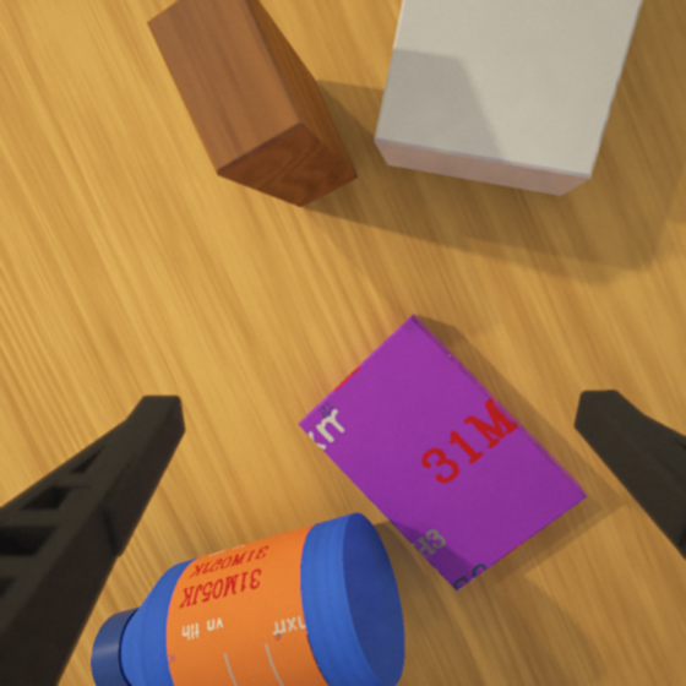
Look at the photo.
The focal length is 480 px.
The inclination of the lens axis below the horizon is 75°.
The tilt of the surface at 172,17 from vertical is 90°.
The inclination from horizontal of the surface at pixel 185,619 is 44°.
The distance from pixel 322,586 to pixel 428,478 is 51 mm.
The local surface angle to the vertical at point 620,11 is 90°.
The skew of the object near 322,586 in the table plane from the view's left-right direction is 23°.
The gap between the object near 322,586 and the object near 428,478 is 6 mm.
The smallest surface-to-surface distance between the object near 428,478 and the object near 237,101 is 52 mm.
